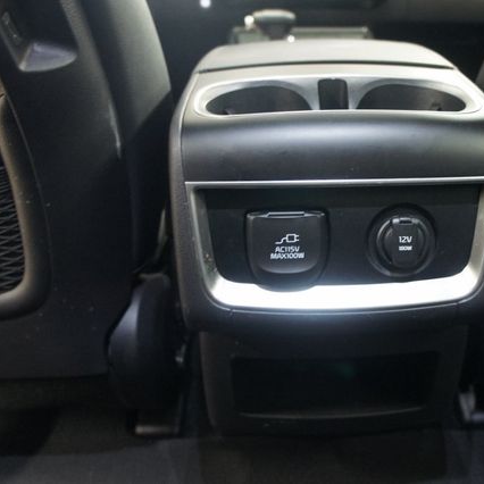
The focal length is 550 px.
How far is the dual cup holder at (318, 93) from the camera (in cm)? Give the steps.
Edge pixels: (195, 93), (465, 91)
Real size: about 20.3 cm
Apparent size = sqrt((465 - 195)^2 + (93 - 91)^2) = 270 px
Distance = focal length * real size / apparent size = 550 * 20.3 / 270 = 41.4 cm
